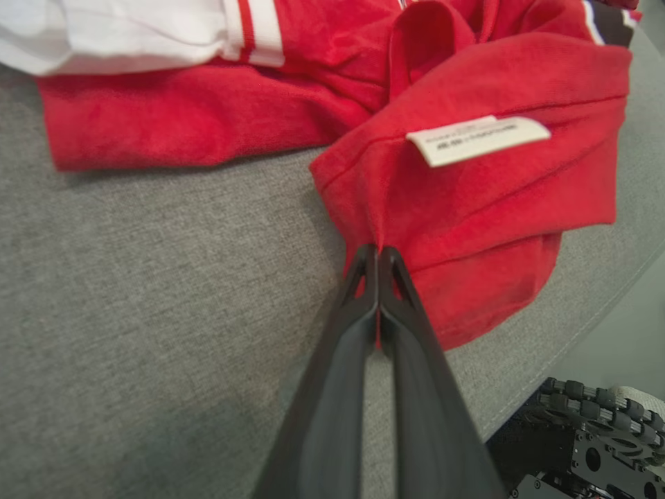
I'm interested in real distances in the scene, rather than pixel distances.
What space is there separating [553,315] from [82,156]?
0.676 feet

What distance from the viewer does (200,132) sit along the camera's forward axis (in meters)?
0.11

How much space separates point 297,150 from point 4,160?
8.6cm

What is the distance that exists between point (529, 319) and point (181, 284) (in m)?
0.15

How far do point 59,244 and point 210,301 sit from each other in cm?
4.3

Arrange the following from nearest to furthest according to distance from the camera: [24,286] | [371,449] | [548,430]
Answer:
[24,286], [371,449], [548,430]

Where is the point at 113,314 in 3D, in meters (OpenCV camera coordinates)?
(-0.060, 0.018, 0.099)

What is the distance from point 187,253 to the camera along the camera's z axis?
0.11 meters

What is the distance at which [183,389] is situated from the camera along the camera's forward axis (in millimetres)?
101

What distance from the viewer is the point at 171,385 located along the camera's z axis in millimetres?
100

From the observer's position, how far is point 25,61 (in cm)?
9.0

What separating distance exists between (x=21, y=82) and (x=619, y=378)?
0.84m

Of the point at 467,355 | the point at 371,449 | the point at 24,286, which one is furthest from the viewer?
the point at 467,355

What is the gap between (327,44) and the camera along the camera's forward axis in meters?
0.12

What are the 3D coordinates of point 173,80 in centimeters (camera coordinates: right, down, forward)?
(-4.7, -5.0, 10.2)

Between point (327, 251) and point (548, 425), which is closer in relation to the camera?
point (327, 251)

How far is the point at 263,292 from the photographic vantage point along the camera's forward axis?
0.373 ft

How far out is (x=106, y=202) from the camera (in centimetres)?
10.5

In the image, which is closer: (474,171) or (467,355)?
(474,171)

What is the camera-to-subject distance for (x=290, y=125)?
115 mm

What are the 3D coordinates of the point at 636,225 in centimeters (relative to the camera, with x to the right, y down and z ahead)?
(21.9, -1.7, 21.8)

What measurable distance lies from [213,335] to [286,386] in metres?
0.03

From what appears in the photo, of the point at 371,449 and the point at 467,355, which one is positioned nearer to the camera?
the point at 371,449
